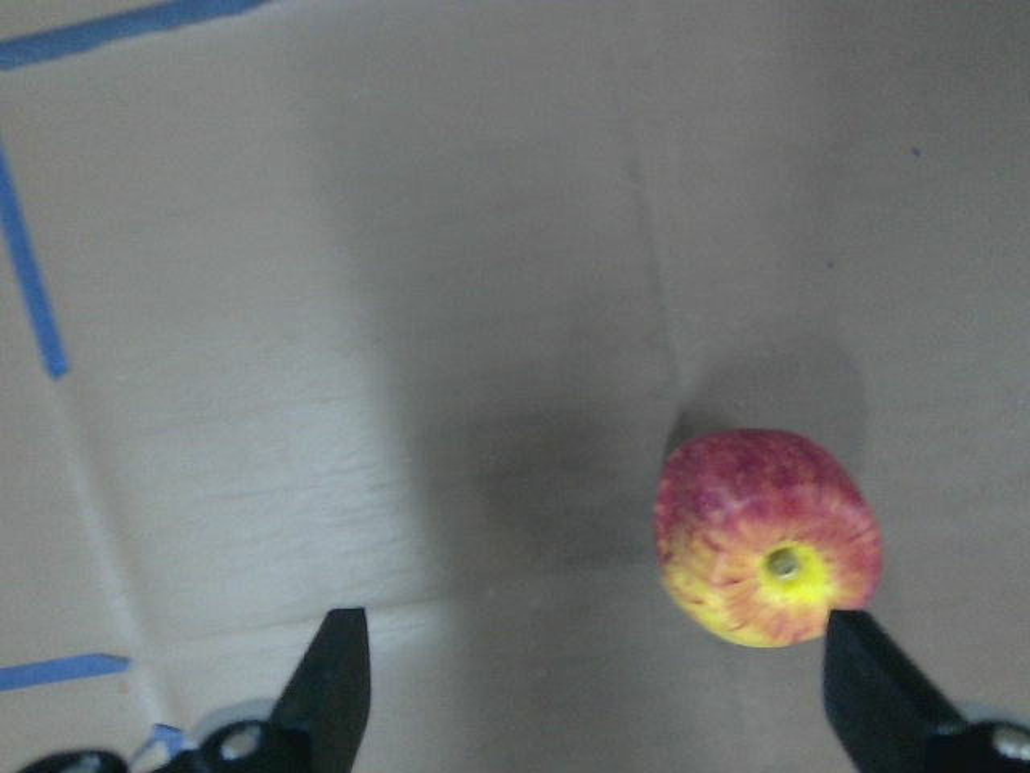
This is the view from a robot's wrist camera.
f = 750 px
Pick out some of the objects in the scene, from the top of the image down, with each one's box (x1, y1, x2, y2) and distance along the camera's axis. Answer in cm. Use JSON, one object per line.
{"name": "blue tape strip", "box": [0, 0, 269, 71], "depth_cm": 26.2}
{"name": "blue tape strip", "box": [0, 147, 69, 380], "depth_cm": 27.6}
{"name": "red yellow apple", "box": [653, 430, 882, 647], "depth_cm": 21.7}
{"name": "blue tape strip", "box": [0, 654, 130, 692], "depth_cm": 30.3}

